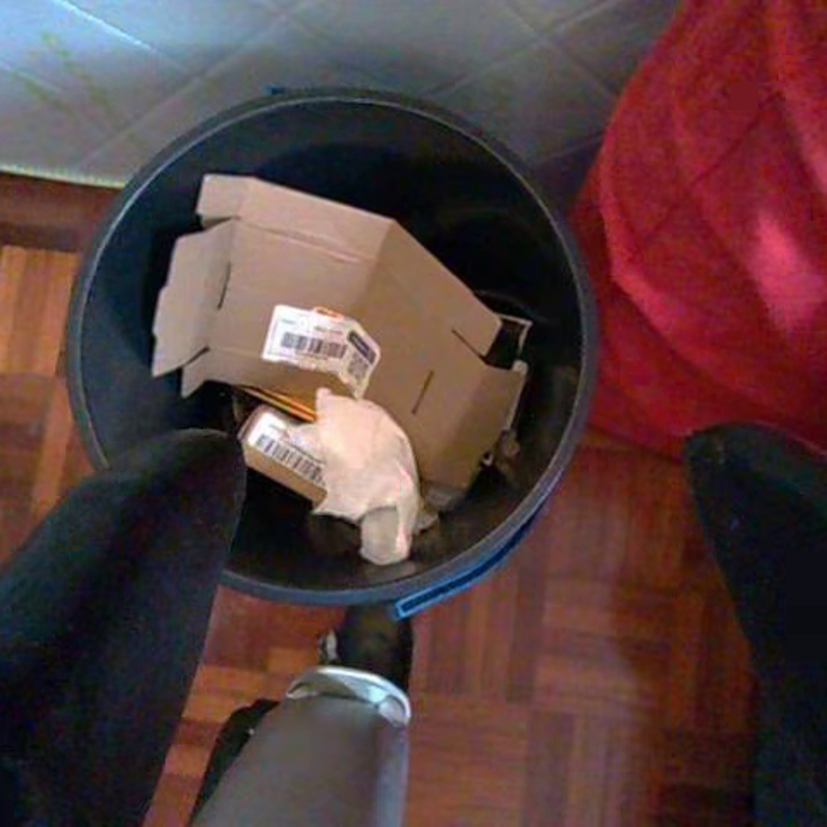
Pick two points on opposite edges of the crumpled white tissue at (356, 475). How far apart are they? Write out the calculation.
True size ≈ 6.1 cm
Edge pixels: (324, 485), (413, 460)
Size in pixels = sqrt((413 - 324)^2 + (485 - 460)^2) = 92 px
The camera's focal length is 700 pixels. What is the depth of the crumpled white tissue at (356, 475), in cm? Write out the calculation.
Distance from the camera = focal length * true size / size in pixels = 700 * 6.1 / 92 = 46.4 cm
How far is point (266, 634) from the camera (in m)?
0.64
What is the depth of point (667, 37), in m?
0.29
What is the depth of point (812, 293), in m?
0.32
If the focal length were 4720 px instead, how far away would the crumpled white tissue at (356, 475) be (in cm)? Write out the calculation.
Distance from the camera = focal length * true size / size in pixels = 4720 * 6.1 / 92 = 313.0 cm
